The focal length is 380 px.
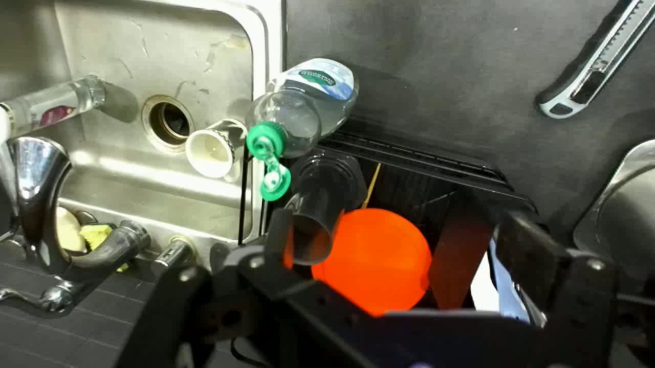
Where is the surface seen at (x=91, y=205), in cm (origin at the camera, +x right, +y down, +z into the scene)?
(-43.8, 4.0, 69.4)

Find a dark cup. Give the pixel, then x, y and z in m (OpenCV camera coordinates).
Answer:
(319, 201), at (-0.010, 0.019, 0.406)

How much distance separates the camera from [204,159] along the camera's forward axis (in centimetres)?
65.5

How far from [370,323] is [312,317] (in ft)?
0.04

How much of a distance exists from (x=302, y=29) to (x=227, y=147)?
9.50 inches

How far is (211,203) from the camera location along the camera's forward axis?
700 mm

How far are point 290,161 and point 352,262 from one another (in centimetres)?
15.8

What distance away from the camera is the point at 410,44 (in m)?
0.43

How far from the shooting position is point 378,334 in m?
0.08

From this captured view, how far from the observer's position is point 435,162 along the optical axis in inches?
17.09

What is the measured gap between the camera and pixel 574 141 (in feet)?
1.43

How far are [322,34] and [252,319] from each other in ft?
1.34

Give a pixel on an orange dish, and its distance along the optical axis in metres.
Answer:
(378, 256), 0.488 metres

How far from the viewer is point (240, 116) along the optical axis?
2.132 ft

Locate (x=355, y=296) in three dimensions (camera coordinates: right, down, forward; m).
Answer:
(0.036, 0.153, 0.510)

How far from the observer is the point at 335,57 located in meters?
0.46

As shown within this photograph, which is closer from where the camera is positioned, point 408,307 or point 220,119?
point 408,307

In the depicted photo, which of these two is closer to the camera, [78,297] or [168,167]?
[78,297]

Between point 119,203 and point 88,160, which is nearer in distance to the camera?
point 119,203
